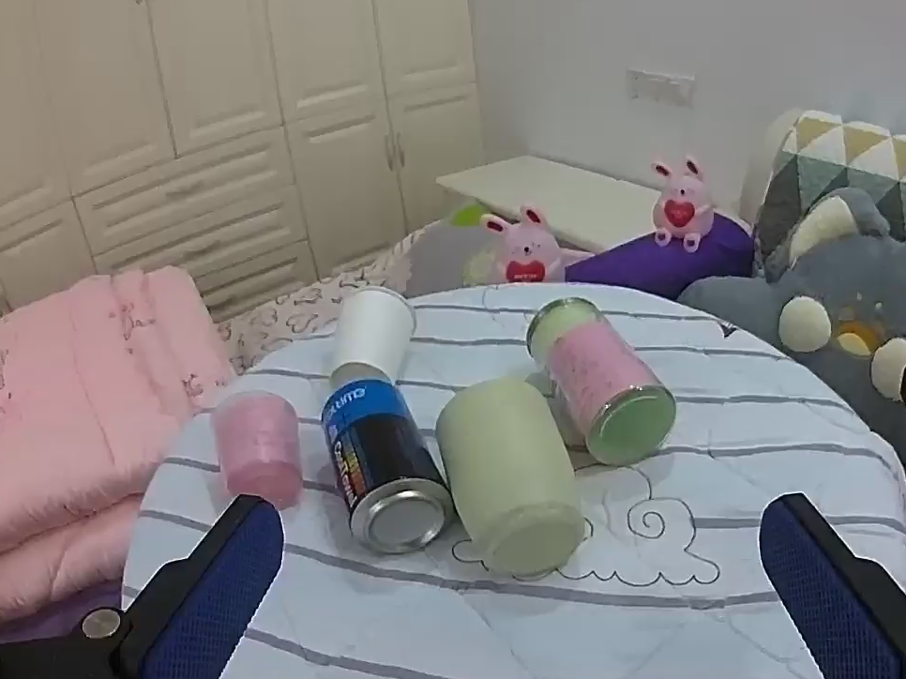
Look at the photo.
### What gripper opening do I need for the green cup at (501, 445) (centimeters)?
Around 7.0 centimeters

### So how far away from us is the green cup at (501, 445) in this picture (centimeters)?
Around 32.5 centimeters

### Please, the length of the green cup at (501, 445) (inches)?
Around 4.7 inches

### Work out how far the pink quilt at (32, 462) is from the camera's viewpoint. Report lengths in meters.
Around 0.640 meters

